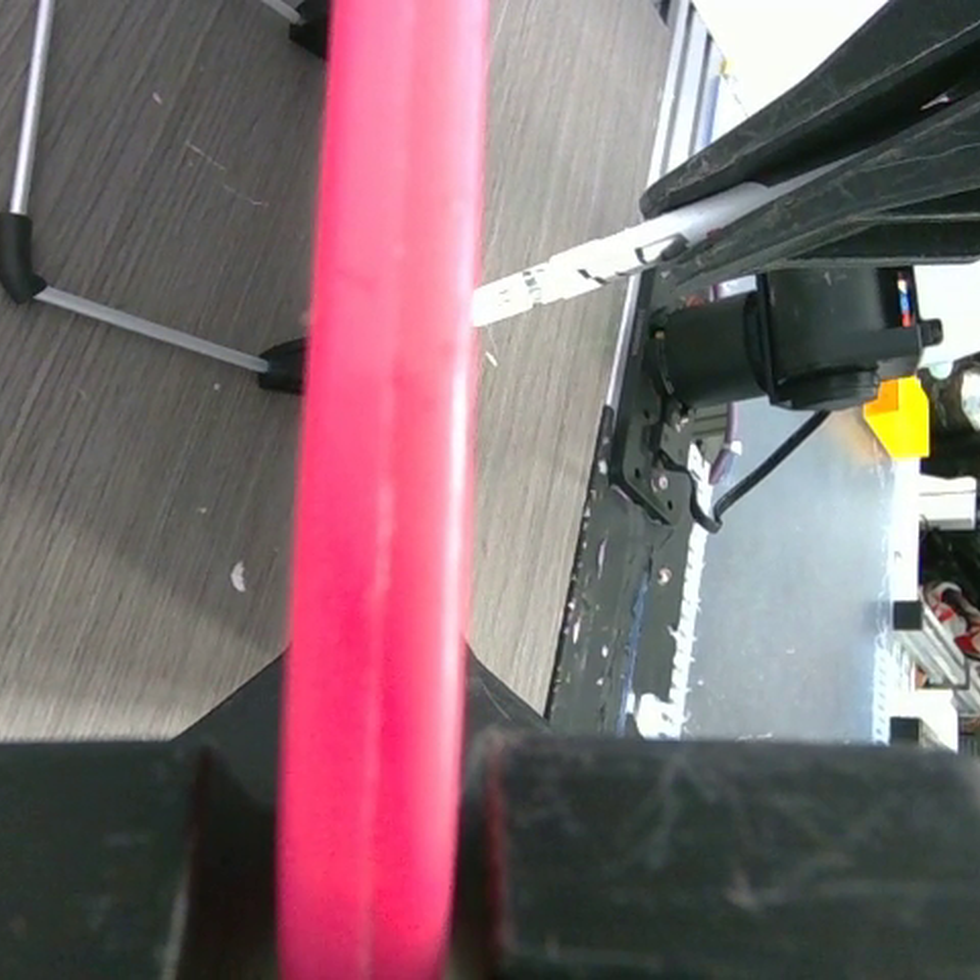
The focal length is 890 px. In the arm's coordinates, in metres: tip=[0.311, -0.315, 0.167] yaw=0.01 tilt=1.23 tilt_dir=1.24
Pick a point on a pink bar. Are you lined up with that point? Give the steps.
Pink bar: pixel (352, 825)
Going straight down, the gripper lands at: (22, 639)
Gap right in the picture: about -0.075 m (measured parallel to the ground, though from here the point appears right of the landing spot)
Gap up in the picture: about -0.020 m
Picture right, in the arm's axes = (cos(yaw), sin(yaw)) = (cos(0.01), sin(0.01)) = (1.000, 0.010)
Picture up, in the arm's axes = (-sin(yaw), cos(yaw)) = (-0.010, 1.000)
Move = gap right * picture right + gap up * picture up = -0.075 * (1.000, 0.010) + (-0.020) * (-0.010, 1.000) = (-0.075, -0.021) m
Target = tip + move = (0.311, -0.315) + (-0.075, -0.021) = (0.236, -0.336) m
Length of the move = sqrt((-0.075)^2 + (-0.021)^2) = 0.078 m
Lined up (within 0.02 m)? 0.078 >= 0.02, so no
